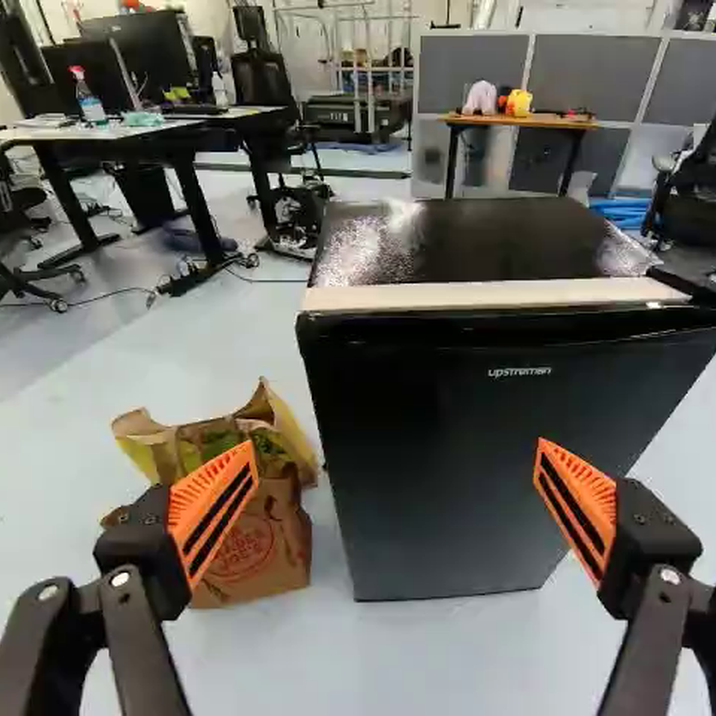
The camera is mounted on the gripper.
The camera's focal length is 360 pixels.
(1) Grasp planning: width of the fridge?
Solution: 44.4cm
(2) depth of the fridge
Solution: 46.9cm
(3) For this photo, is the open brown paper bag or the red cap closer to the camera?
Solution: the open brown paper bag
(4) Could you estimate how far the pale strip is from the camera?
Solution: 37.8cm
